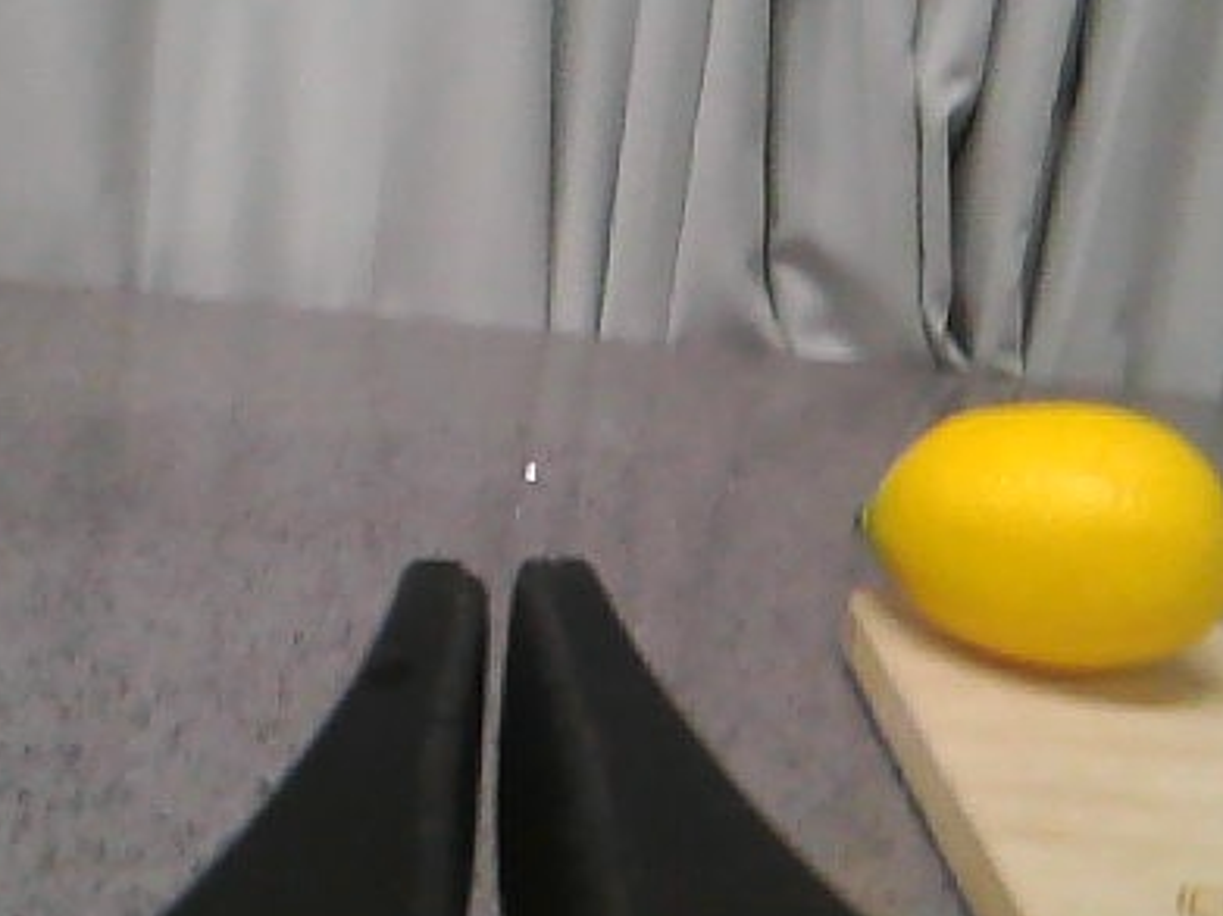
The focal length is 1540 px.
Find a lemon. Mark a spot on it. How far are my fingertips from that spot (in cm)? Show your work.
Where the fingertips would meet: pixel (497, 668), depth ≈ 11.6 cm
Lemon: pixel (1065, 529), depth ≈ 35.4 cm
Ahead = object depth − fingertip depth = 35.4 − 11.6 = 23.8 cm
Right of the fingertips ≈ 12.9 cm
Down from the fingertips ≈ 3.5 cm
Total distance = √(ahead² + right² + down²) = √(23.8² + 12.9² + 3.5²) = 27.3 cm
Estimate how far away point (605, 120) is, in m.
0.723
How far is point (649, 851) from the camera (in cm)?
7.6
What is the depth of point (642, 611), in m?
0.429
